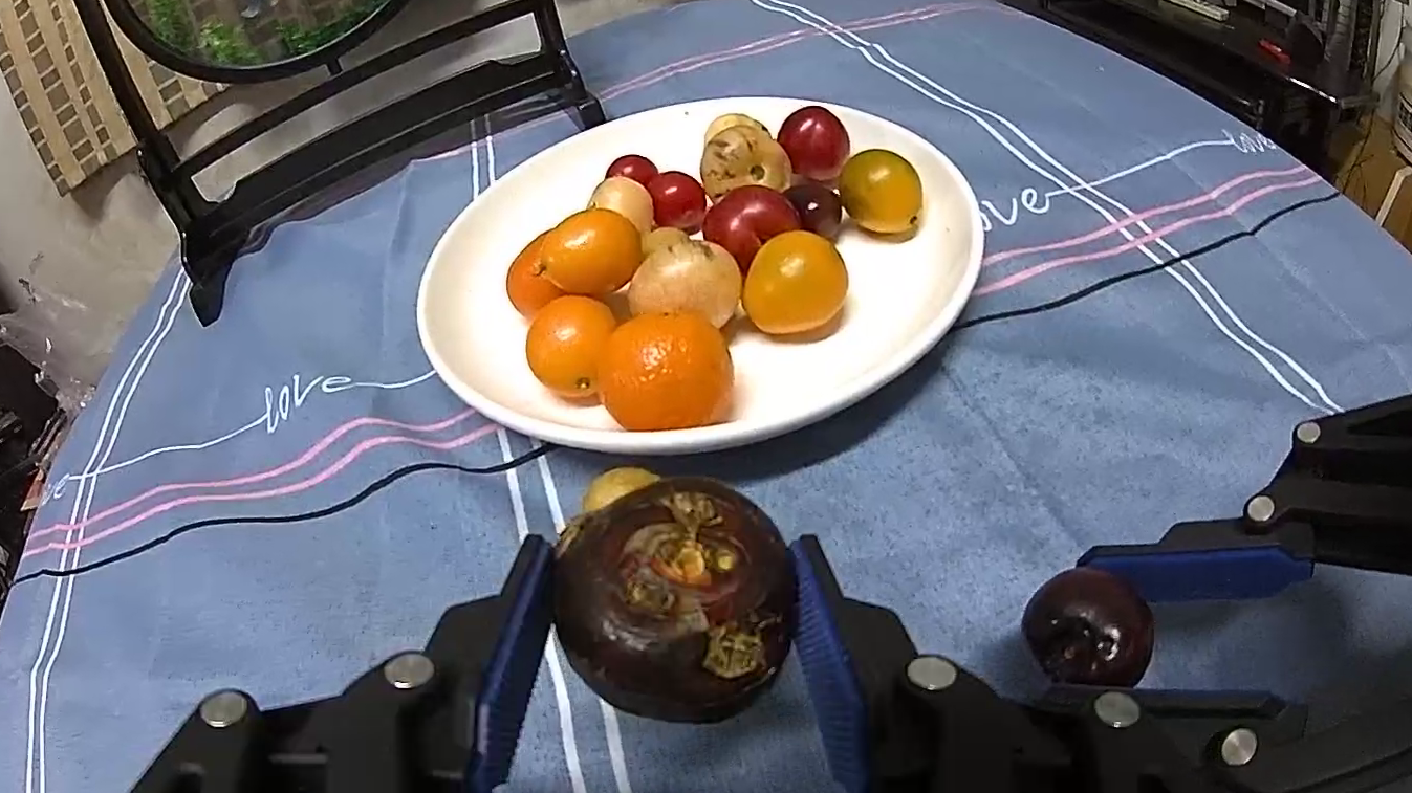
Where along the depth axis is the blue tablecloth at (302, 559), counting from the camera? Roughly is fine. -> Depth: 9 in.
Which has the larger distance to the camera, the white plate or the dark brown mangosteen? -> The white plate is more distant.
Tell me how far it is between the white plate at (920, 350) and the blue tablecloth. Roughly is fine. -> roughly 10 in
